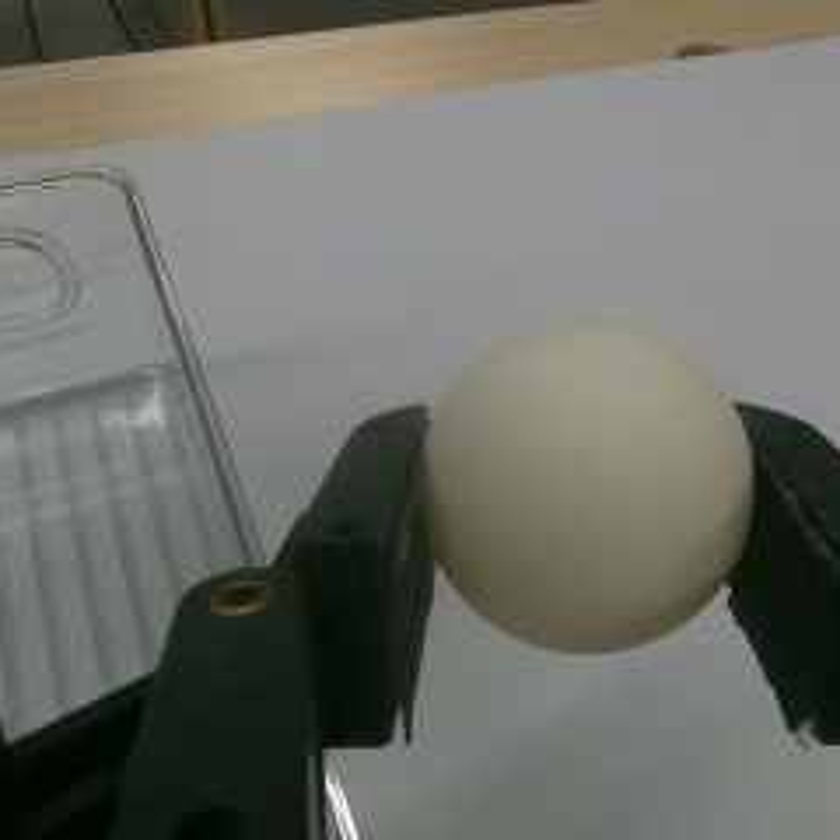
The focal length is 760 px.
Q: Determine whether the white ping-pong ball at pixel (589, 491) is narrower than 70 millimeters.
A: Yep
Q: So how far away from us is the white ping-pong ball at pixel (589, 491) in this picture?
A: I'd estimate 7.1 centimeters.
